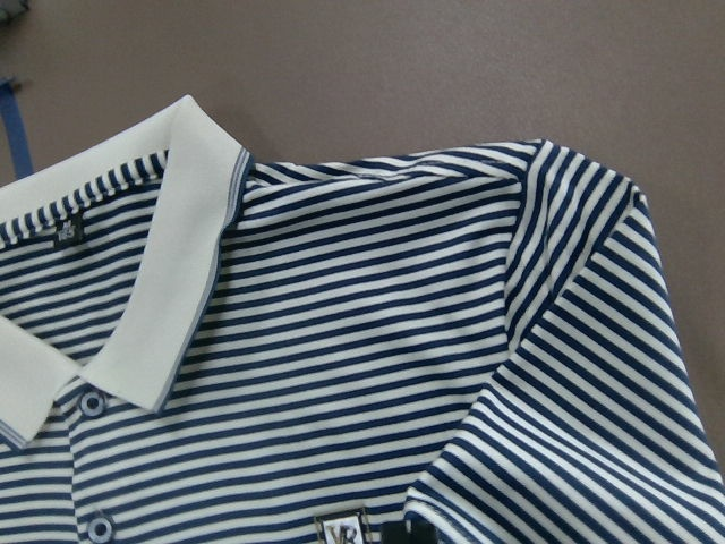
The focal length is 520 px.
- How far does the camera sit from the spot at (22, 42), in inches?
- 10.4 in
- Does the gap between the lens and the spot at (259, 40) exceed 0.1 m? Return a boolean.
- true
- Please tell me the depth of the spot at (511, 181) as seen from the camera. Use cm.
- 19.5 cm
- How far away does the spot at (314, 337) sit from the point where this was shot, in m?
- 0.210 m
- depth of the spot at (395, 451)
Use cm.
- 19.8 cm
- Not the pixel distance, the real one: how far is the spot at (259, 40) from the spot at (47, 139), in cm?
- 11.6 cm
